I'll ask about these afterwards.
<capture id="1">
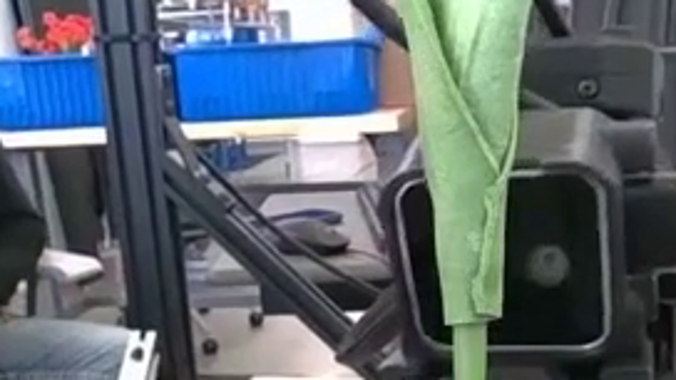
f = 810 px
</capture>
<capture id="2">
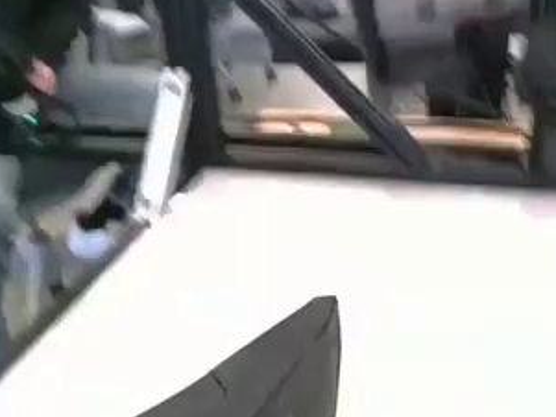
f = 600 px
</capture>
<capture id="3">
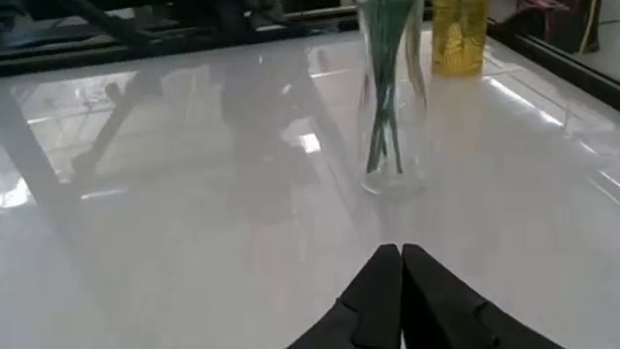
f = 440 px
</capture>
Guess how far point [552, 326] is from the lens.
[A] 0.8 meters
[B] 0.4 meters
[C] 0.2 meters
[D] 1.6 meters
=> [C] 0.2 meters
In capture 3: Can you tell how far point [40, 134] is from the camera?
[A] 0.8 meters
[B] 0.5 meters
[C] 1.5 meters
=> [B] 0.5 meters
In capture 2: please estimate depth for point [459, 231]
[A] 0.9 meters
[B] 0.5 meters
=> [B] 0.5 meters
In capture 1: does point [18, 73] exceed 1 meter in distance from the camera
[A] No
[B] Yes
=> [B] Yes
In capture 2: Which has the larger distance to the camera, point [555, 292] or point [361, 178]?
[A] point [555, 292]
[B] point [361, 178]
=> [B] point [361, 178]
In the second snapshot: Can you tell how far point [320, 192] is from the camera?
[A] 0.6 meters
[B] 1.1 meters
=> [A] 0.6 meters
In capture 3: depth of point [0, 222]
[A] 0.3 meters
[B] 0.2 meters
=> [A] 0.3 meters
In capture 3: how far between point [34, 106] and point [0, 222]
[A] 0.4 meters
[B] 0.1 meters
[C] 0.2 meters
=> [C] 0.2 meters
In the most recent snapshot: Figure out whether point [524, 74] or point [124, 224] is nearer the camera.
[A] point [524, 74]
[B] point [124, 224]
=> [B] point [124, 224]
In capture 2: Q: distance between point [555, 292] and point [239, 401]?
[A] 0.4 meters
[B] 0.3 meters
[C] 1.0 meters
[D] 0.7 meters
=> [A] 0.4 meters
